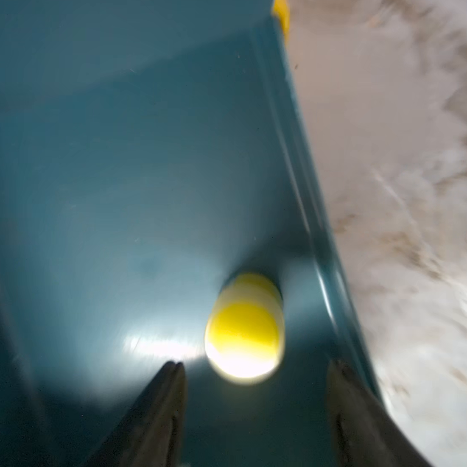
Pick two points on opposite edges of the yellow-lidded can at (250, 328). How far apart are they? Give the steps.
True size ≈ 3.3 cm
Edge pixels: (206, 328), (283, 328)
Size in the image = 283 - 206 = 77 px
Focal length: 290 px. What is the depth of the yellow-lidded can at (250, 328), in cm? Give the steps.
Depth = focal length · true size / size in the image = 290 · 3.3 / 77 = 12.4 cm
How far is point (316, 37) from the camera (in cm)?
14.3
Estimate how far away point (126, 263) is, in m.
0.16
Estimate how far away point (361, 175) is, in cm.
14.5
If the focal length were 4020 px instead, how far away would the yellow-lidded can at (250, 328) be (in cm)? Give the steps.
Depth = focal length · true size / size in the image = 4020 · 3.3 / 77 = 172.3 cm
